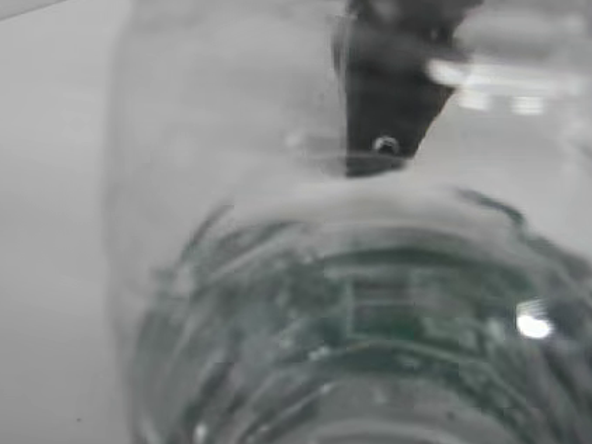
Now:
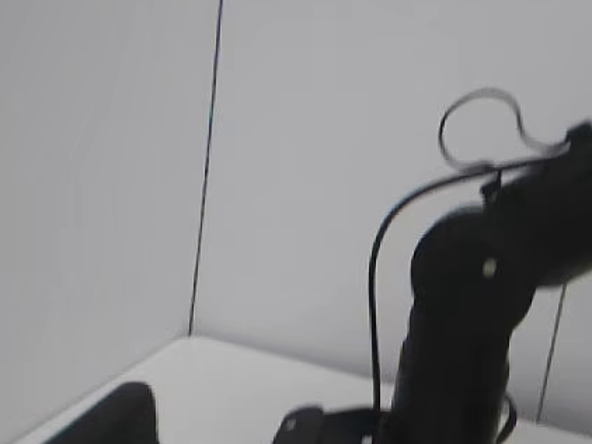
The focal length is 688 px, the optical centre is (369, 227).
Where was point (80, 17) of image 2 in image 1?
out of view
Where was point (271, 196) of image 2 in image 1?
out of view
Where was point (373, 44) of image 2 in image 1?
out of view
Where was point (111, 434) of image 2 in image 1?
on the gripper
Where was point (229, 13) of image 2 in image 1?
out of view
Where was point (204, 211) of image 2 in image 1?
out of view
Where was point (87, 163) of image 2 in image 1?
out of view
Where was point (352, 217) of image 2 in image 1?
out of view
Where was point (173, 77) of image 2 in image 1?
out of view
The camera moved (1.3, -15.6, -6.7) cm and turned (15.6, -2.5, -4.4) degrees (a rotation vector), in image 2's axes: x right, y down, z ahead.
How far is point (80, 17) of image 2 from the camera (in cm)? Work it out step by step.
In image 1: out of view, so can't triangulate
Estimated depth ≈ 49.9 cm
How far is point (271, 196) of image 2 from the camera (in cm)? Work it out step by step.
In image 1: out of view, so can't triangulate
Estimated depth ≈ 71.9 cm
